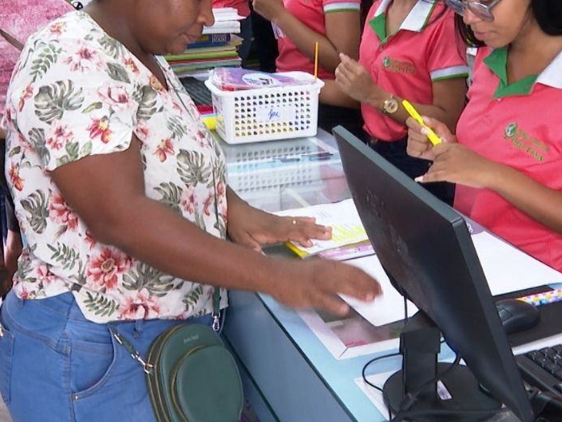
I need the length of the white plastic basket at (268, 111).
The longest measurement of the white plastic basket at (268, 111) is around 0.26 metres.
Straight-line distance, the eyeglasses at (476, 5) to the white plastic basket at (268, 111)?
The distance separating the eyeglasses at (476, 5) and the white plastic basket at (268, 111) is roughly 0.76 metres.
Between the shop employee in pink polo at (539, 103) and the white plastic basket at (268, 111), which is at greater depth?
Of the pair the shop employee in pink polo at (539, 103) and the white plastic basket at (268, 111), the one farther out is the white plastic basket.
